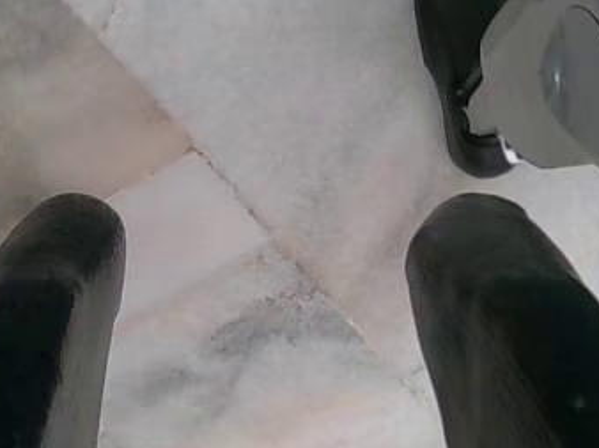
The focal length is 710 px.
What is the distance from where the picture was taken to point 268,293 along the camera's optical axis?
668mm

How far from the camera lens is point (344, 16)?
587 millimetres

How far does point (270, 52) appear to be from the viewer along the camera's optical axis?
59.6cm

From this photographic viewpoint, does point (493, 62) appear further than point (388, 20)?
No

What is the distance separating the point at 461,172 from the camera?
2.060 feet

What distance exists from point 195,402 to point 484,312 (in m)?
0.661

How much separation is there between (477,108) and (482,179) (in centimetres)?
9.0

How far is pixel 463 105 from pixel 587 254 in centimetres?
18.6

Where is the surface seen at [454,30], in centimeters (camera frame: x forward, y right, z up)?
(55.9, 11.7, 14.7)

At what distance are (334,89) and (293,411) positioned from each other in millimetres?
317

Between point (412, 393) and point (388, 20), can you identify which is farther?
point (412, 393)

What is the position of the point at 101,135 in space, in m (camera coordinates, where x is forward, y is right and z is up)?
(0.622, -0.176, 0.079)

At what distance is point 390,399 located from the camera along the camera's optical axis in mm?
700

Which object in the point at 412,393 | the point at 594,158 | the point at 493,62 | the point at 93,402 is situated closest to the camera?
the point at 93,402

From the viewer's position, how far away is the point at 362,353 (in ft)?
2.246

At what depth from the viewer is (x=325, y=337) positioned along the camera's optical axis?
0.681 metres

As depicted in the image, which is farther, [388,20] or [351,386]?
[351,386]

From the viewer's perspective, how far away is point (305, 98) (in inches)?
23.96

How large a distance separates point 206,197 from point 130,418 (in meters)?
0.254

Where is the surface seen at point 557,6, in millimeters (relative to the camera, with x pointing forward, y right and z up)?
(287, 99, 84)

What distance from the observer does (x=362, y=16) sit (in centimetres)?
58.7

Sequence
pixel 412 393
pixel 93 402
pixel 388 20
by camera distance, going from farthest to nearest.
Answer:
pixel 412 393 > pixel 388 20 > pixel 93 402

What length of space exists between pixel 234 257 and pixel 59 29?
255mm
